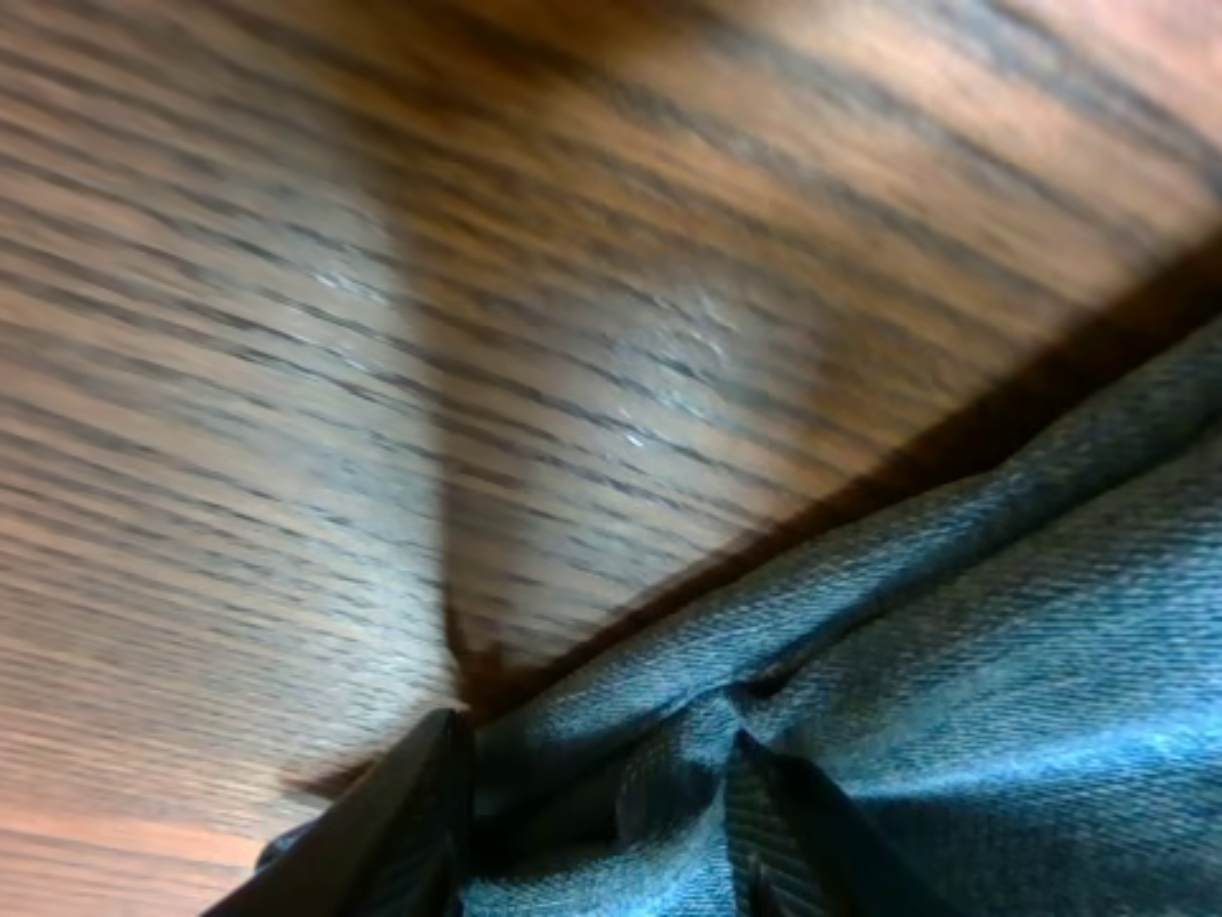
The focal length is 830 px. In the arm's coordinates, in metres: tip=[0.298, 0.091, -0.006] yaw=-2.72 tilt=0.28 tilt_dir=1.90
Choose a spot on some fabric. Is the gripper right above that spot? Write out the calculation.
Fabric: at (1083, 661)
Spot straight below the gripper: (600, 732)
Error right in the image ≈ 0.048 m
Error up in the image ≈ 0.020 m
Image right, in the arm's axes = (cos(yaw), sin(yaw)) = (cos(-2.72), sin(-2.72)) = (-0.912, -0.409)
Image up, in the arm's axes = (-sin(yaw), cos(yaw)) = (0.409, -0.912)
Move = error right × image right + error up × image up = 0.048 × (-0.912, -0.409) + 0.020 × (0.409, -0.912) = (-0.036, -0.038) m
New position = tip + move = (0.298, 0.091) + (-0.036, -0.038) = (0.262, 0.053) m
Distance to move = √((-0.036)² + (-0.038)²) = 0.052 m
Lined up (within 0.02 m)? 0.052 ≥ 0.02, so no
